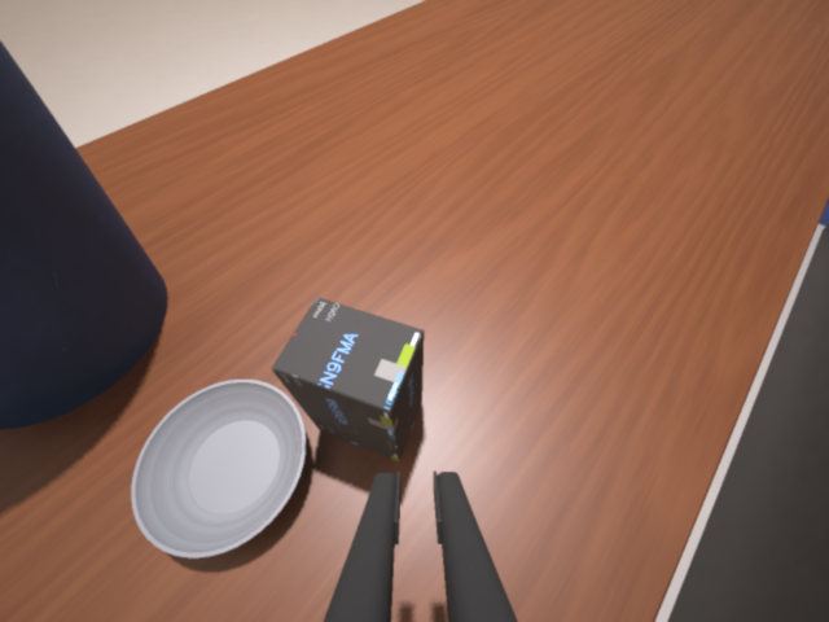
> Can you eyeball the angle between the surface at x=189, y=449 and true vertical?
About 53°.
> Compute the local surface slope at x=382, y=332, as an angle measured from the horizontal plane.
About 0°.
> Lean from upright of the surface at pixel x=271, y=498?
About 49°.
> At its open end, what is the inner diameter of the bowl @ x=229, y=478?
About 98 millimeters.
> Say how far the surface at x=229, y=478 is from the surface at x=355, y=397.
About 137 millimeters.
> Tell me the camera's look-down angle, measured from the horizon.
About 56°.
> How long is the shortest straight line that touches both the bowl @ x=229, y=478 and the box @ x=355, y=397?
About 5 millimeters.
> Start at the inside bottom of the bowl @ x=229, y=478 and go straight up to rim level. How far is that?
About 20 millimeters.
